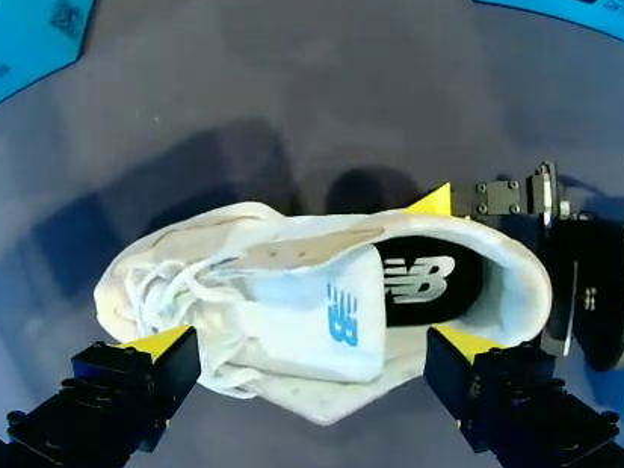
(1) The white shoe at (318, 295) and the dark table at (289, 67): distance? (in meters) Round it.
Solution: 0.18m
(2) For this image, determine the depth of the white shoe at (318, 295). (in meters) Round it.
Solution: 0.14m
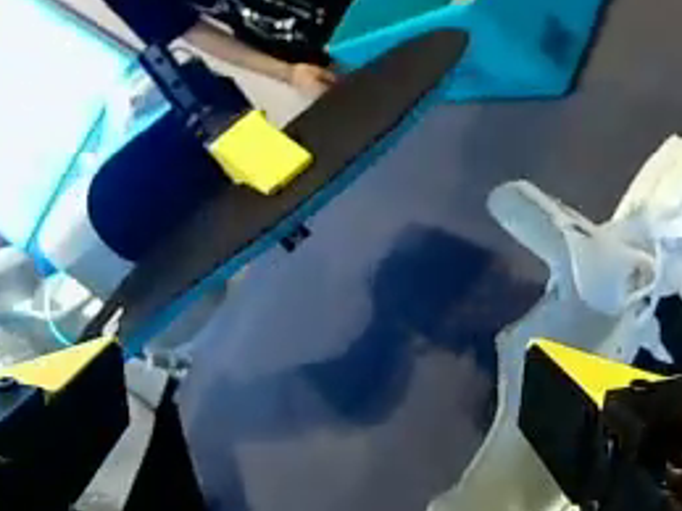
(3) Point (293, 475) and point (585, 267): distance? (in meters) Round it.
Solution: 0.47m
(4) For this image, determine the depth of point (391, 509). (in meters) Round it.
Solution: 0.45m
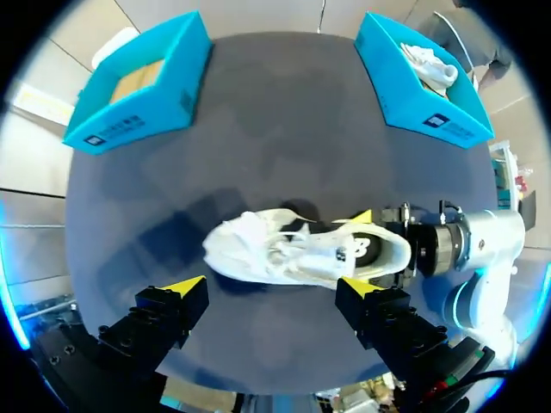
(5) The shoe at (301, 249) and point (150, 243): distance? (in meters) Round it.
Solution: 0.30m
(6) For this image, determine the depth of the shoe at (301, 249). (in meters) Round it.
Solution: 0.21m
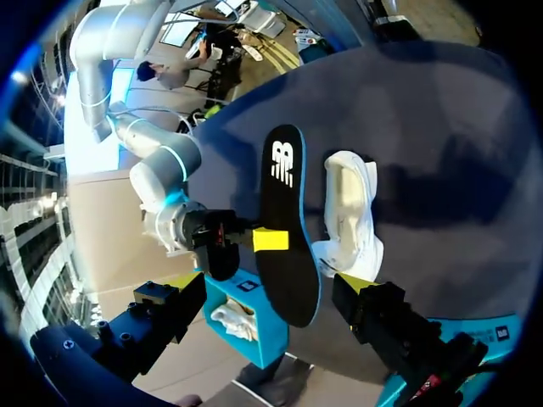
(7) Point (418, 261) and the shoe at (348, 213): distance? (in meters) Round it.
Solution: 0.20m
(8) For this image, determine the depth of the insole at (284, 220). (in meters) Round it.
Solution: 0.20m
